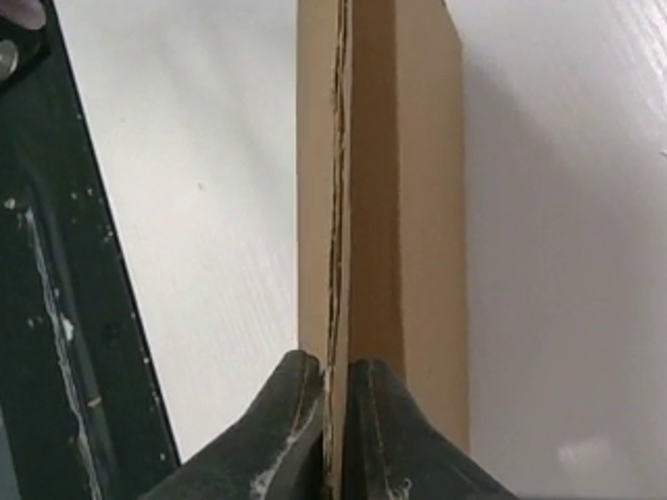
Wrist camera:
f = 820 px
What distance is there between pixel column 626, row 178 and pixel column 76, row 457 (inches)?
roughly 14.3 inches
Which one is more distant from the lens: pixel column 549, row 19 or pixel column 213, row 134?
pixel column 213, row 134
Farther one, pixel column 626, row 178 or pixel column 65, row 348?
pixel column 65, row 348
